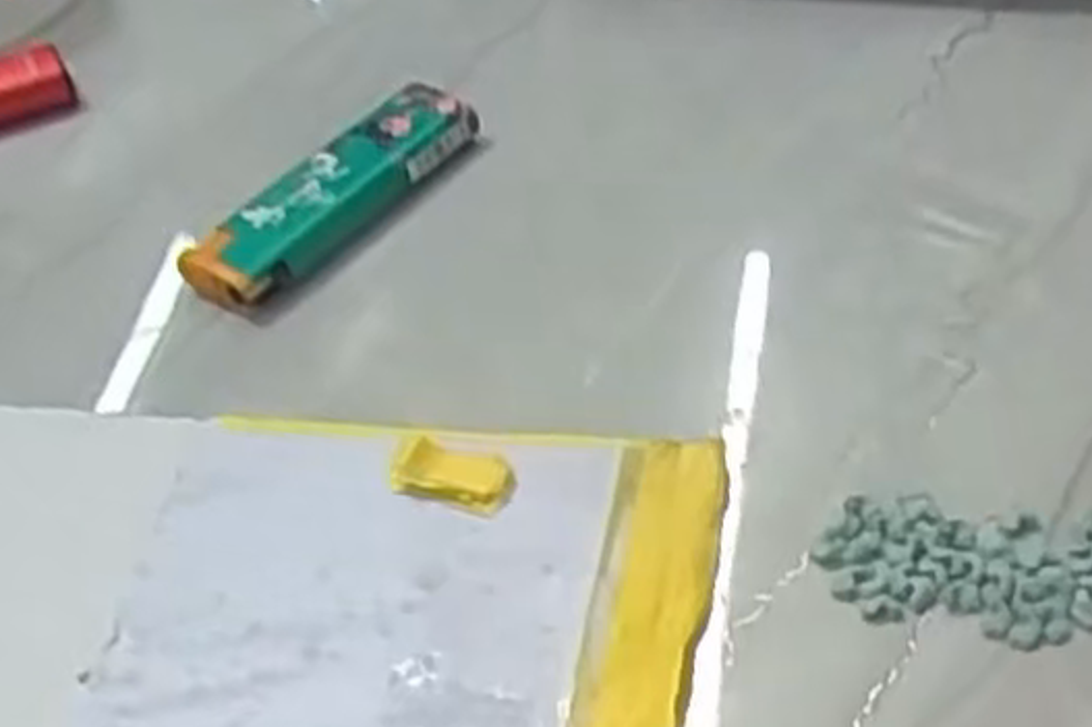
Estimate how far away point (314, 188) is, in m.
0.349
